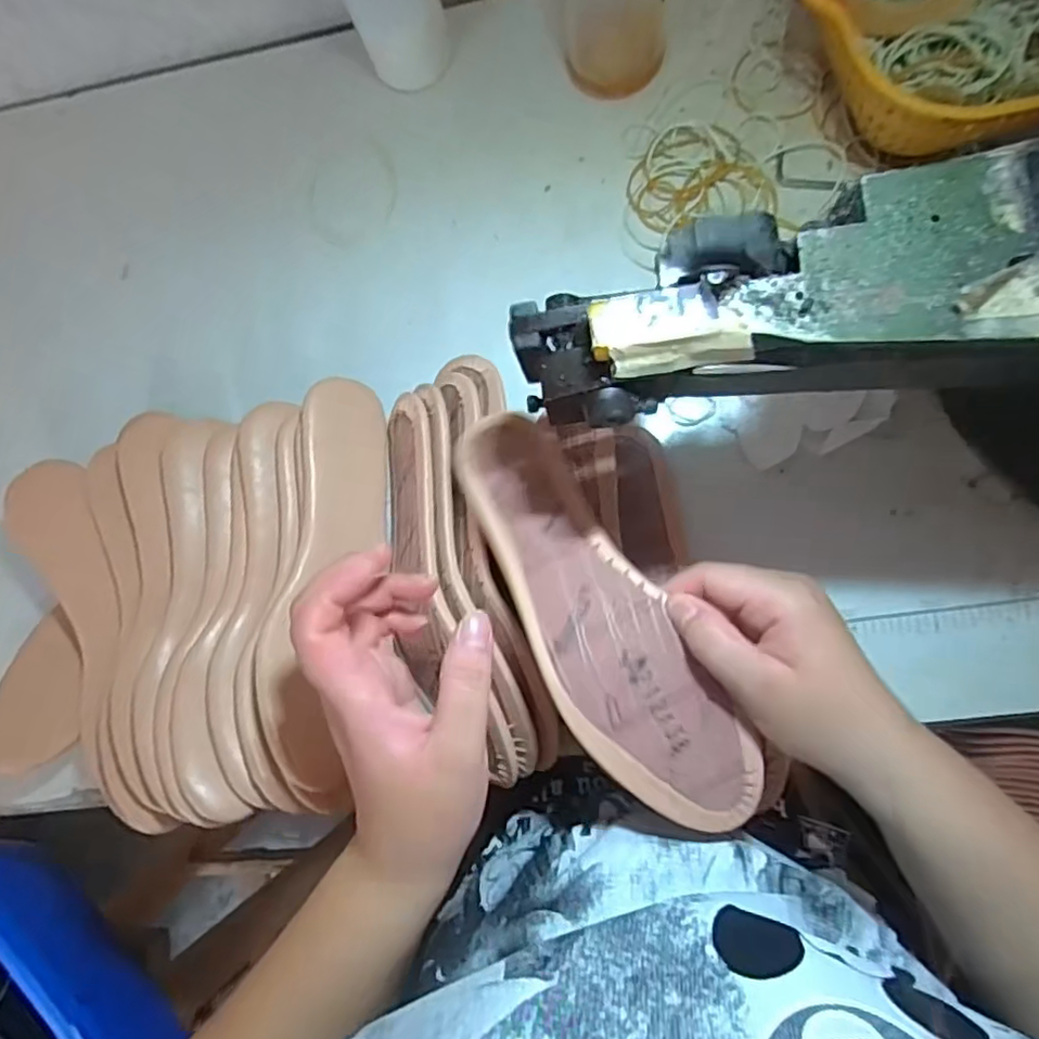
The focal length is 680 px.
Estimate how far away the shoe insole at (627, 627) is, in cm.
34.3
